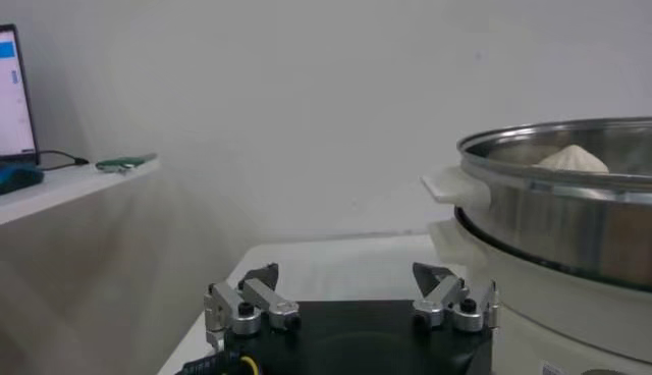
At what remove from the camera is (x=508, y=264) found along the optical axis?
0.27 m

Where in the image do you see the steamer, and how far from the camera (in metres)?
[571, 224], 0.220 metres

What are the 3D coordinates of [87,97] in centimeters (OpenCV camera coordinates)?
(-49.5, -19.1, 67.7)

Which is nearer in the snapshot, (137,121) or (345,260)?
(345,260)

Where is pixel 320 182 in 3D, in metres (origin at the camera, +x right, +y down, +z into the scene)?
(-0.018, -0.016, 0.673)

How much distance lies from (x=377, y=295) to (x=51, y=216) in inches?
30.32

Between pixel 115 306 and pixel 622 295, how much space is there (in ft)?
3.16

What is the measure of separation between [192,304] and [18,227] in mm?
446

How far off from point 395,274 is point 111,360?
819 millimetres

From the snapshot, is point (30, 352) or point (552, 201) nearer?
point (552, 201)

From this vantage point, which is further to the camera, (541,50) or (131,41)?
(131,41)

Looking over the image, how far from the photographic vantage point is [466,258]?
0.30m

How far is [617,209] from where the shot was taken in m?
0.20

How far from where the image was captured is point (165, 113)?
669 mm

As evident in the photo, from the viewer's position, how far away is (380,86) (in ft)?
2.00

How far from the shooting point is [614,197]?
19.9cm

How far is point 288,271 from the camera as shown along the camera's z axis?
0.58 m

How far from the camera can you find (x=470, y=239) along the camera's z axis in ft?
1.01
